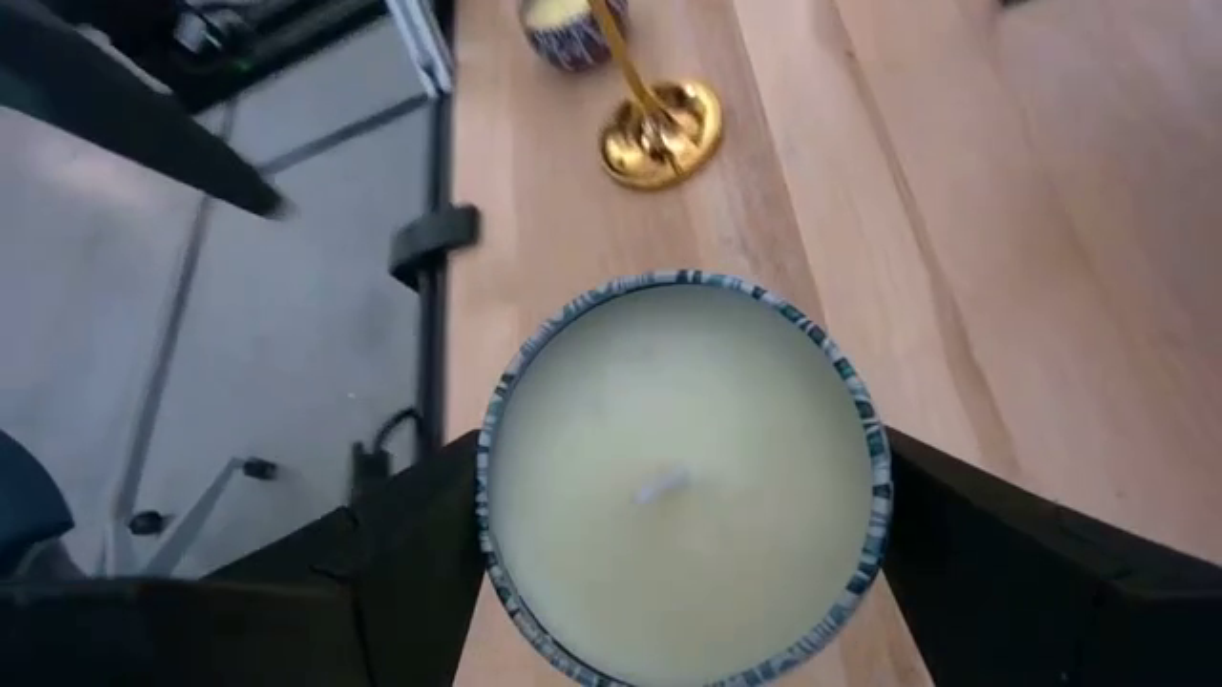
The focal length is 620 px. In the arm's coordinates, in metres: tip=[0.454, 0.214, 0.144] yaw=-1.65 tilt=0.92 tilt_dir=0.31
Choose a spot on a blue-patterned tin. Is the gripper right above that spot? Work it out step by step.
Blue-patterned tin: pixel (680, 468)
Where the gripper would land: (673, 452)
Offset right in the image: about 0.006 m
Offset up in the image: about -0.008 m
Image right, in the arm's axes = (cos(yaw), sin(yaw)) = (cos(-1.65), sin(-1.65)) = (-0.079, -0.997)
Image up, in the arm's axes = (-sin(yaw), cos(yaw)) = (0.997, -0.079)
Move = offset right * image right + offset up * image up = 0.006 * (-0.079, -0.997) + (-0.008) * (0.997, -0.079) = (-0.008, -0.005) m
New position = tip + move = (0.454, 0.214) + (-0.008, -0.005) = (0.446, 0.209) m
Length of the move = sqrt((-0.008)^2 + (-0.005)^2) = 0.009 m
Lined up (within 0.02 m)? 0.009 < 0.02, so yes
